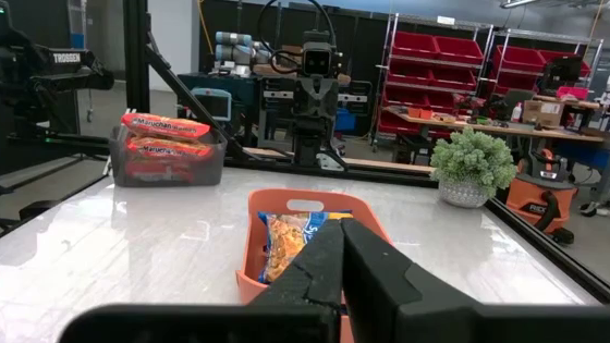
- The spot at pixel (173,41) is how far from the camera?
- around 13.5 feet
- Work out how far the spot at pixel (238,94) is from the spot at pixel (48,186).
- around 4.9 feet
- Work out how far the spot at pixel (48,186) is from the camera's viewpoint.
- around 8.0 feet
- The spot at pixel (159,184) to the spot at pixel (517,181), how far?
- around 8.7 feet
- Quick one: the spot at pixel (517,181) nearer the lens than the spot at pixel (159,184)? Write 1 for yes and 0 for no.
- 0
